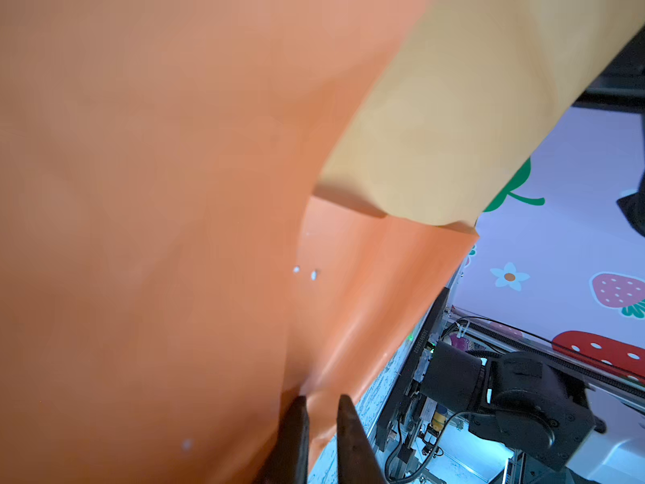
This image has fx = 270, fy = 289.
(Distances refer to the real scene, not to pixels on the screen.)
Q1. Please estimate how far the point at x=539, y=456 lies from the point at x=600, y=174.
A1. around 0.356m

Q2. Which is at a greater distance from the camera, the point at x=498, y=252 or the point at x=600, y=174?
A2. the point at x=498, y=252

Q3. Taking depth into account, what's the distance between the point at x=627, y=176 and the point at x=583, y=124?
A3. around 0.088m

Q4. The point at x=583, y=124 is how far from the camera?
A4. around 0.364m

Q5. Is the distance from the camera to the point at x=539, y=456 greater than the distance to the point at x=627, y=176? Yes or no?
A5. no

Q6. Could you estimate how far the point at x=611, y=341 is from the camera?
A6. around 0.467m

